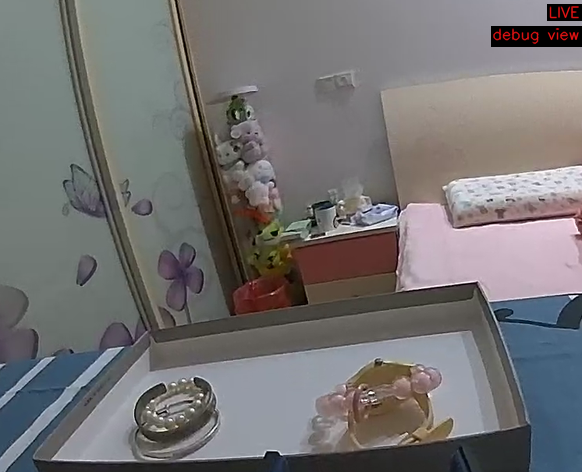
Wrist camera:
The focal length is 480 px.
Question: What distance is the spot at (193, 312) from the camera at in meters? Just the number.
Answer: 2.02

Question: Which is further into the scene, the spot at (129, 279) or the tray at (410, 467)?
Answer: spot at (129, 279)

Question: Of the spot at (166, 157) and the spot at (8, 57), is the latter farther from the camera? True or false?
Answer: False.

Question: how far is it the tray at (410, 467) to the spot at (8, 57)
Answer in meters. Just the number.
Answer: 1.54

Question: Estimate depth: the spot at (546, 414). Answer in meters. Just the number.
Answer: 0.24

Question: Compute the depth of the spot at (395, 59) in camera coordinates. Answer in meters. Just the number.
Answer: 2.10

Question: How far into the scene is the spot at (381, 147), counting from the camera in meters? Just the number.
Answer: 2.21

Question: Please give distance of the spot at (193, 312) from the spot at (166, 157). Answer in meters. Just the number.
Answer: 0.68

